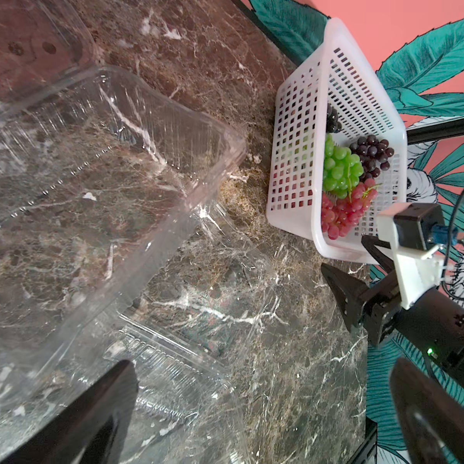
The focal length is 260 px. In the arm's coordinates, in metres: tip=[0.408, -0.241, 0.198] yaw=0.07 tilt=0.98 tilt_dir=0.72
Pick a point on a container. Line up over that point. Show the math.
Container: at (44, 207)
Spot straight below the gripper: (92, 300)
Gap right in the picture: about -0.032 m
Gap up in the picture: about 0.068 m
Picture right, in the arm's axes = (cos(yaw), sin(yaw)) = (cos(0.07), sin(0.07)) = (0.998, 0.070)
Picture up, in the arm's axes = (-sin(yaw), cos(yaw)) = (-0.070, 0.998)
Move = gap right * picture right + gap up * picture up = -0.032 * (0.998, 0.070) + 0.068 * (-0.070, 0.998) = (-0.037, 0.066) m
Goal = tip + move = (0.408, -0.241) + (-0.037, 0.066) = (0.371, -0.175) m
Distance to move = sqrt((-0.037)^2 + 0.066^2) = 0.076 m
Lined up before moving (within 0.02 m)? 0.076 >= 0.02, so no
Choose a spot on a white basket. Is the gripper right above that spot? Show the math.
White basket: at (302, 118)
Spot straight below the gripper: (92, 300)
Gap right in the picture: about 0.195 m
Gap up in the picture: about 0.183 m
Picture right, in the arm's axes = (cos(yaw), sin(yaw)) = (cos(0.07), sin(0.07)) = (0.998, 0.070)
Picture up, in the arm's axes = (-sin(yaw), cos(yaw)) = (-0.070, 0.998)
Move = gap right * picture right + gap up * picture up = 0.195 * (0.998, 0.070) + 0.183 * (-0.070, 0.998) = (0.182, 0.196) m
Goal = tip + move = (0.408, -0.241) + (0.182, 0.196) = (0.590, -0.045) m
Distance to move = sqrt(0.182^2 + 0.196^2) = 0.267 m
Lined up (within 0.02 m)? 0.267 >= 0.02, so no
